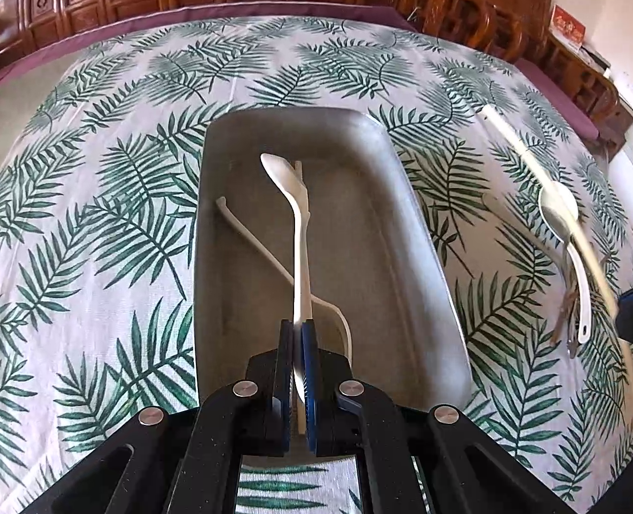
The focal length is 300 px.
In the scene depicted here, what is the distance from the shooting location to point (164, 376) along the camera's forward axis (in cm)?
15.1

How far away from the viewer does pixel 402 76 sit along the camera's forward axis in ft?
1.147

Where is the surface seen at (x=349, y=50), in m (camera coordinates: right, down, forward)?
(0.054, -0.307, 0.373)

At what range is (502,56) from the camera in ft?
1.965

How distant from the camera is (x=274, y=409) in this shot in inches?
2.91

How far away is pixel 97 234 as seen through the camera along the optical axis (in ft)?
0.610

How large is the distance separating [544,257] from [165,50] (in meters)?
0.550

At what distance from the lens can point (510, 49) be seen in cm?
56.6

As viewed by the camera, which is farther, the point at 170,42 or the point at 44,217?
the point at 170,42

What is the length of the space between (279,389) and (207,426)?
0.080 ft

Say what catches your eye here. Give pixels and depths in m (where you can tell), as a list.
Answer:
- cream plastic spoon [296,234]
- grey metal tray [423,236]: 0.160 m
- white plastic fork [249,239]: 0.195 m

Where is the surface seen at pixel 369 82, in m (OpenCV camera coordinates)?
(0.069, -0.216, 0.327)

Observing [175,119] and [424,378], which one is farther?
[175,119]

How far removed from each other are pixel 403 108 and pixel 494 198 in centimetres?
14.3

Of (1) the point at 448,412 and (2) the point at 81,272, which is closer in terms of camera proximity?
(1) the point at 448,412

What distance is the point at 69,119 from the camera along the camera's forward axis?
0.246 m

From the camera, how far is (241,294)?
18.1 centimetres

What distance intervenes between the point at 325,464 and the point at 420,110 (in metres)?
0.352
